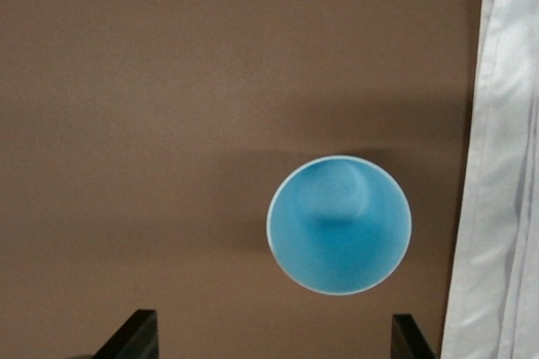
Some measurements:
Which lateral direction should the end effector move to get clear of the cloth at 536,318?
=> left
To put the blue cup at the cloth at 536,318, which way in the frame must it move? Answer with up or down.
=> down
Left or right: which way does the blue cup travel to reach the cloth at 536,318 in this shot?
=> right
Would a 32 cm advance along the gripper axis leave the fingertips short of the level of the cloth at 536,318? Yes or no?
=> no
